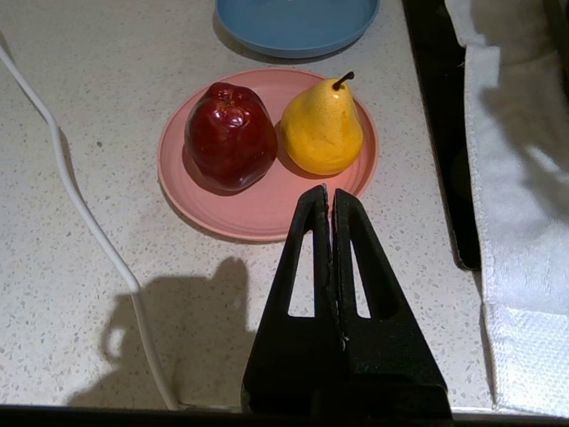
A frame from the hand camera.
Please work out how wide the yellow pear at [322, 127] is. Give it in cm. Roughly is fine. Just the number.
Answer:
7
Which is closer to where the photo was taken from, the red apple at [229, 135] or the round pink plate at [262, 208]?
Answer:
red apple
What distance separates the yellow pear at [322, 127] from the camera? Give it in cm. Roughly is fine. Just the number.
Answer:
31
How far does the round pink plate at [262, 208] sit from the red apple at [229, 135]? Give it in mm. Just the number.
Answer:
77
